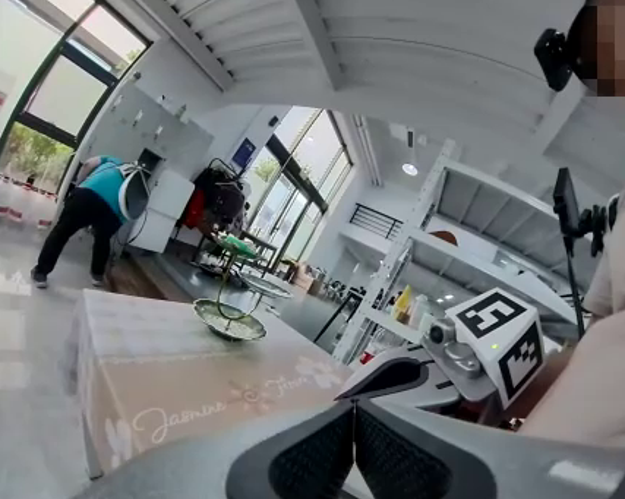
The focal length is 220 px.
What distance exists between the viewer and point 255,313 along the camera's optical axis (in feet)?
3.294

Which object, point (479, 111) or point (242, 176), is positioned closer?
point (479, 111)

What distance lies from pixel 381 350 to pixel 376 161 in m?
6.596

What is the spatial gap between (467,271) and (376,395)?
3.447ft

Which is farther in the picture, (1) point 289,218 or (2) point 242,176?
(1) point 289,218

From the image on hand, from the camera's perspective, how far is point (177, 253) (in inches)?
129.81

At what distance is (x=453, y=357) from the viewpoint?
0.147 meters

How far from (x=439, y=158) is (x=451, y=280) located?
81.5 centimetres

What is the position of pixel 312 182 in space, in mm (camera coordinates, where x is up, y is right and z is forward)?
(1807, -24, 6032)

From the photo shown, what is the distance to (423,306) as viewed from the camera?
3.308ft

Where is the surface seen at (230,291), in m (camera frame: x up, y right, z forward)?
(-0.552, -1.130, 2.995)

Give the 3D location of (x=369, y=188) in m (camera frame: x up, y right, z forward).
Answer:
(2.162, 1.900, 7.502)

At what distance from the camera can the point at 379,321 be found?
0.921 metres

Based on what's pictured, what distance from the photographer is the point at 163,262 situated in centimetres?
270.6

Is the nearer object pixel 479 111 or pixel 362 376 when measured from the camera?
pixel 362 376

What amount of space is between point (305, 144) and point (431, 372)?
5.730 m

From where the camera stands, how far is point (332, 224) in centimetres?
696.0

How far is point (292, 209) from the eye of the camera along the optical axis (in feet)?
19.419

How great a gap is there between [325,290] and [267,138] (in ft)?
14.101

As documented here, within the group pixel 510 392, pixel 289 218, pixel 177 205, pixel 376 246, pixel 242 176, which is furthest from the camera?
pixel 376 246

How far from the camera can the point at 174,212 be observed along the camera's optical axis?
2837mm

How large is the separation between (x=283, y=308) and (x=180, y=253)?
1.808 metres

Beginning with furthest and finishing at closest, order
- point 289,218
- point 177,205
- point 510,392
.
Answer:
1. point 289,218
2. point 177,205
3. point 510,392
